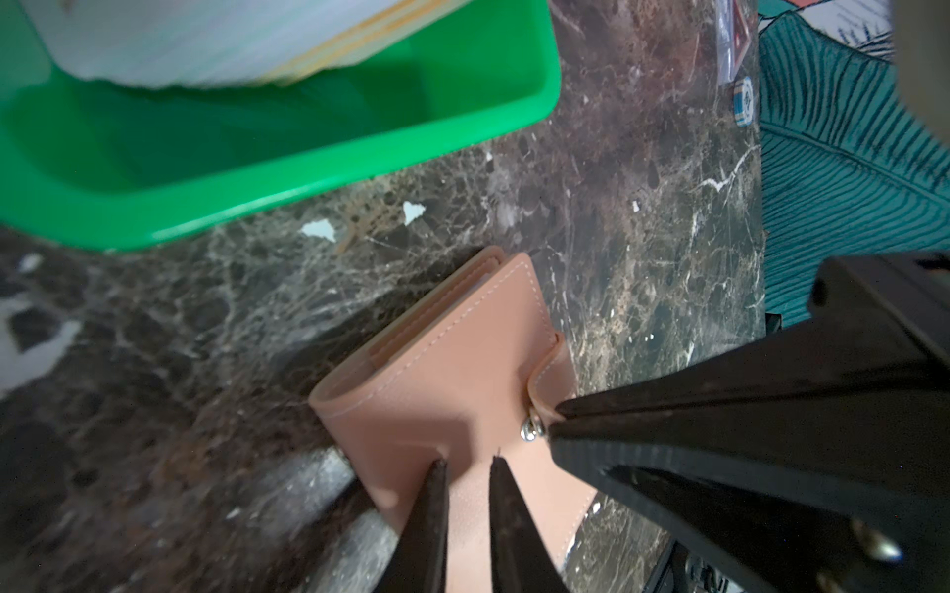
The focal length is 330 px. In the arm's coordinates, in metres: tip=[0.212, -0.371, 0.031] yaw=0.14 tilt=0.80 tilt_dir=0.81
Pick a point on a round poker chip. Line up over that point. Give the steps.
Round poker chip: at (742, 100)
Where the gripper would land: (456, 474)
Gap right in the image ≈ 0.324 m
Gap up in the image ≈ 0.206 m
Image right, in the arm's axes = (cos(yaw), sin(yaw)) = (cos(0.14), sin(0.14)) = (0.990, 0.140)
Image up, in the arm's axes = (-sin(yaw), cos(yaw)) = (-0.140, 0.990)
Move = gap right × image right + gap up × image up = 0.324 × (0.990, 0.140) + 0.206 × (-0.140, 0.990) = (0.292, 0.249) m
New position = tip + move = (0.212, -0.371) + (0.292, 0.249) = (0.504, -0.122) m
Length of the move = √(0.292² + 0.249²) = 0.384 m
Lined up to begin with (within 0.02 m)? 0.384 ≥ 0.02, so no
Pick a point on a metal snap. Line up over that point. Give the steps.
Metal snap: at (532, 429)
Where the gripper would land: (456, 474)
Gap right in the image ≈ 0.031 m
Gap up in the image ≈ 0.005 m
Image right, in the arm's axes = (cos(yaw), sin(yaw)) = (cos(0.14), sin(0.14)) = (0.990, 0.140)
Image up, in the arm's axes = (-sin(yaw), cos(yaw)) = (-0.140, 0.990)
Move = gap right × image right + gap up × image up = 0.031 × (0.990, 0.140) + 0.005 × (-0.140, 0.990) = (0.030, 0.009) m
New position = tip + move = (0.212, -0.371) + (0.030, 0.009) = (0.242, -0.362) m
Length of the move = √(0.030² + 0.009²) = 0.031 m
Lined up to begin with (within 0.02 m)? 0.031 ≥ 0.02, so no
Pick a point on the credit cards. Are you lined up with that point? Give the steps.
Credit cards: at (206, 36)
Where the gripper would land: (456, 474)
Gap right in the image ≈ -0.057 m
Gap up in the image ≈ 0.090 m
Image right, in the arm's axes = (cos(yaw), sin(yaw)) = (cos(0.14), sin(0.14)) = (0.990, 0.140)
Image up, in the arm's axes = (-sin(yaw), cos(yaw)) = (-0.140, 0.990)
Move = gap right × image right + gap up × image up = -0.057 × (0.990, 0.140) + 0.090 × (-0.140, 0.990) = (-0.069, 0.081) m
New position = tip + move = (0.212, -0.371) + (-0.069, 0.081) = (0.143, -0.290) m
Length of the move = √((-0.069)² + 0.081²) = 0.106 m
Lined up (within 0.02 m)? 0.106 ≥ 0.02, so no
